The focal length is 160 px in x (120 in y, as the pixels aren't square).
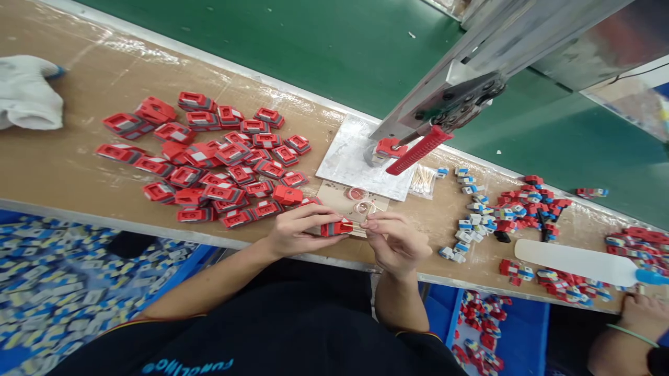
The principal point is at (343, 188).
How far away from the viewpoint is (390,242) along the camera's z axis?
0.211 m

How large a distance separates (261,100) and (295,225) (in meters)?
0.325

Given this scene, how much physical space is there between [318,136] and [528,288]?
0.739 meters

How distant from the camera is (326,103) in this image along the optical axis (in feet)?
1.157

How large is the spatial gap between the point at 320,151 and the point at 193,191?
229 mm

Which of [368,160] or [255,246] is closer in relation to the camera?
[255,246]

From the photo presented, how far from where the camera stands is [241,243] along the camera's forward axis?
28.0cm

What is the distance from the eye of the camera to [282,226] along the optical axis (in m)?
0.207

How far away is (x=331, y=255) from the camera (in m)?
0.319

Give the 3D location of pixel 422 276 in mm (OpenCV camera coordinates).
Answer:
(174, 256, 359)

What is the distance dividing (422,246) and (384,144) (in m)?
0.197

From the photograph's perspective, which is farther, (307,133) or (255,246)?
(307,133)

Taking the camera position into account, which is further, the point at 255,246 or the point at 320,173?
the point at 320,173

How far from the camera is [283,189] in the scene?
27.4 cm

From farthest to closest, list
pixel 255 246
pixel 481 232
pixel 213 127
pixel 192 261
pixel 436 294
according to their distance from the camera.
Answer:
pixel 436 294
pixel 481 232
pixel 192 261
pixel 213 127
pixel 255 246

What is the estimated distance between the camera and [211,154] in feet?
0.816

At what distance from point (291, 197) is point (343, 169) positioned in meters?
0.123

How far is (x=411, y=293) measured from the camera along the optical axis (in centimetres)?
25.2

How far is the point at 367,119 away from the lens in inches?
14.26

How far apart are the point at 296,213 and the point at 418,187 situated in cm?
27.7

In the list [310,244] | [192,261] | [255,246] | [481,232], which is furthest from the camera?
[481,232]

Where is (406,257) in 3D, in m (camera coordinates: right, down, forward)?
(0.075, 0.108, 0.196)

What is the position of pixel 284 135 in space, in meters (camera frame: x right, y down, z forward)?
(-0.117, -0.140, 0.323)
